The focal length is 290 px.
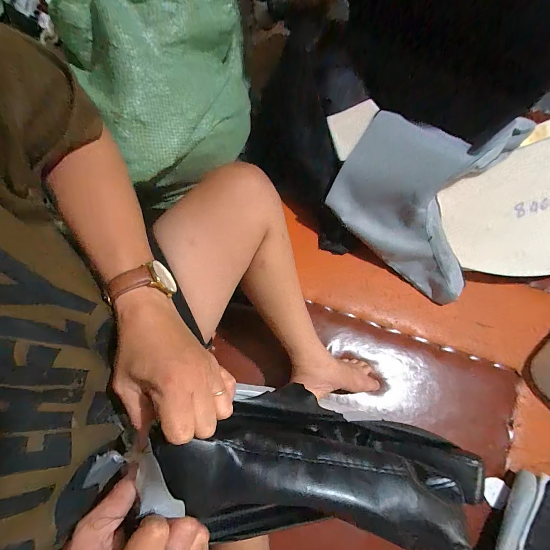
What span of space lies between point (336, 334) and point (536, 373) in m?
0.495

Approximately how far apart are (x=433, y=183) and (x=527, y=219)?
12.26 inches

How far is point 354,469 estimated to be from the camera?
26.2cm

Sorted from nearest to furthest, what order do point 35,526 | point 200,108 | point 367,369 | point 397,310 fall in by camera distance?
1. point 35,526
2. point 200,108
3. point 367,369
4. point 397,310

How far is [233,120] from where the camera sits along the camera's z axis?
536 mm

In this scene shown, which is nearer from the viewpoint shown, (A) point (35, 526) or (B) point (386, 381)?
(A) point (35, 526)

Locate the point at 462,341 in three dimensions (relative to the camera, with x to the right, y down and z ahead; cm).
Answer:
(47.1, 17.2, 75.2)

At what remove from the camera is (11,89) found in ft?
0.677

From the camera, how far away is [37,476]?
0.195 m

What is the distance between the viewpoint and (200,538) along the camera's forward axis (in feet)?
0.749

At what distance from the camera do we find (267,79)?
2.602ft

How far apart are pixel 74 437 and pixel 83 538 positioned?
0.074 m

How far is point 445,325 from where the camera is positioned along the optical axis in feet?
2.502

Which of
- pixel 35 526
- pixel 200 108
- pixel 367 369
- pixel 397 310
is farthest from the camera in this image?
pixel 397 310

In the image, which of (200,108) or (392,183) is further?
(392,183)

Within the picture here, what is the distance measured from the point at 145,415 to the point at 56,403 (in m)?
0.071

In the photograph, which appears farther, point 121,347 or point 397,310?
point 397,310

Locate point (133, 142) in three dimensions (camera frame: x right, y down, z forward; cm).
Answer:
(-18.6, -17.1, 38.3)

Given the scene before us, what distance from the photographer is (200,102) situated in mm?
443

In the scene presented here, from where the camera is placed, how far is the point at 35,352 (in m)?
0.202

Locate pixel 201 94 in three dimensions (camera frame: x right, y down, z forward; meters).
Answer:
(-0.110, -0.267, 0.445)

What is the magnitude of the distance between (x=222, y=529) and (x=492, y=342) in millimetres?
774

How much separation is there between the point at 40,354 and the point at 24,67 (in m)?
0.218
